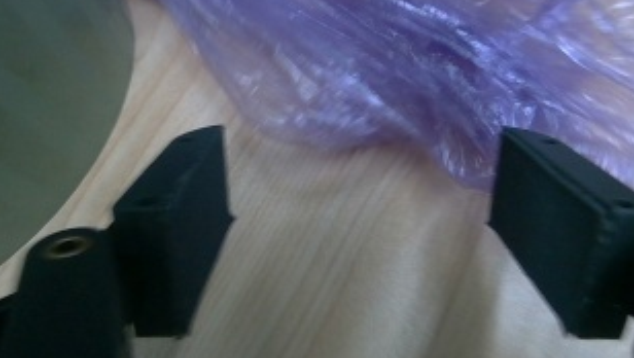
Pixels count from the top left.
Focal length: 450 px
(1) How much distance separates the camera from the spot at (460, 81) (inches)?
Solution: It's about 4.3 inches away.
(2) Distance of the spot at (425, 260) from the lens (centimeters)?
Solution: It's about 11.4 centimeters away.
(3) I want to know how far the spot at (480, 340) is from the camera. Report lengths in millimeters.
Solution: Its depth is about 106 millimeters.
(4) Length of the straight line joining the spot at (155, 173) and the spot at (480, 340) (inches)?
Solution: I'd say 3.2 inches.
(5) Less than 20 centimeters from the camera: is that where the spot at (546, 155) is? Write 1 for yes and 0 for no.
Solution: 1
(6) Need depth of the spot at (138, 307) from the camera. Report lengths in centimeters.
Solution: Close to 7.4 centimeters.
